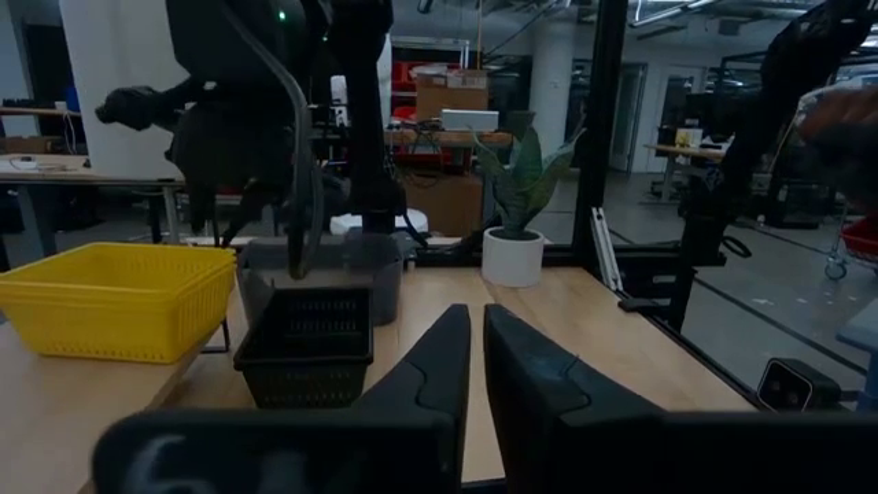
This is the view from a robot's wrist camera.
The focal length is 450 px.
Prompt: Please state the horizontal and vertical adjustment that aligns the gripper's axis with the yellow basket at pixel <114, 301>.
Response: Left 288 mm and down 110 mm

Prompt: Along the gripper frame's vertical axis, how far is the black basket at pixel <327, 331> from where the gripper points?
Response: Down 203 mm

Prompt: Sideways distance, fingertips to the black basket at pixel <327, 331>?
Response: Left 143 mm

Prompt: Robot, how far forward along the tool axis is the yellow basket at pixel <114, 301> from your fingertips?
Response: 236 mm

